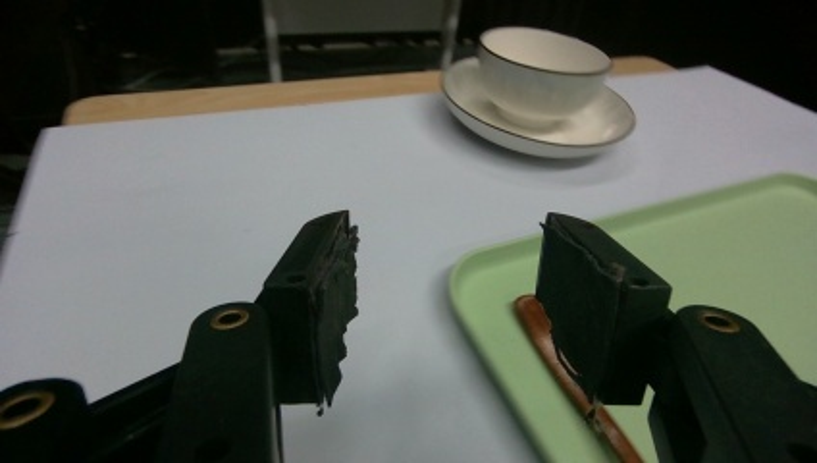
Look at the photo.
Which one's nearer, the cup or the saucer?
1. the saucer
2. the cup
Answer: 2.
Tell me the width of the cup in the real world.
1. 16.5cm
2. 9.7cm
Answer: 2.
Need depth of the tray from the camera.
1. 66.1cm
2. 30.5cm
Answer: 2.
